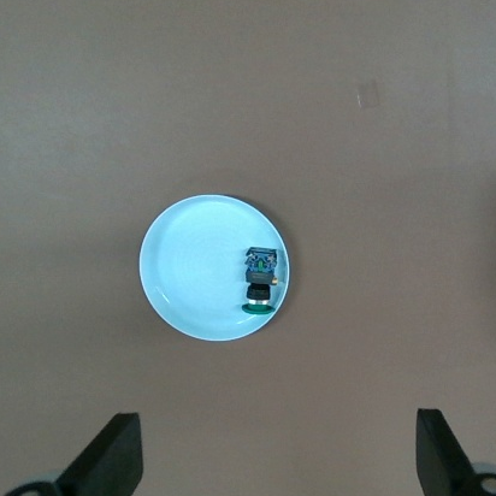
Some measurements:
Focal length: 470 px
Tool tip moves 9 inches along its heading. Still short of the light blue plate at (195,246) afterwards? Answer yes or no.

yes

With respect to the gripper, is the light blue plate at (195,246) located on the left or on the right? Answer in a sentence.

To bring the tool in line with the light blue plate at (195,246), nudge it left.

